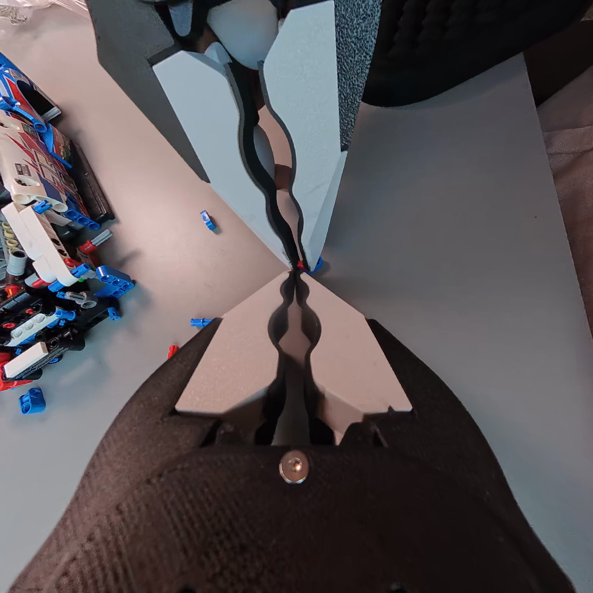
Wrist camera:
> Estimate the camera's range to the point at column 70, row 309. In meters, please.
0.161
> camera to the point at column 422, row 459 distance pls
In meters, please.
0.055
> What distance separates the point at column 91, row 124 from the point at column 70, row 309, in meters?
0.186
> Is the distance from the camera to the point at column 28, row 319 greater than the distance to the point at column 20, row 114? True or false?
false
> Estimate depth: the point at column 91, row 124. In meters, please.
0.230
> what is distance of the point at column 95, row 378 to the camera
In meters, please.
0.160
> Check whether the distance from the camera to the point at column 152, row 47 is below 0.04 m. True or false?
false
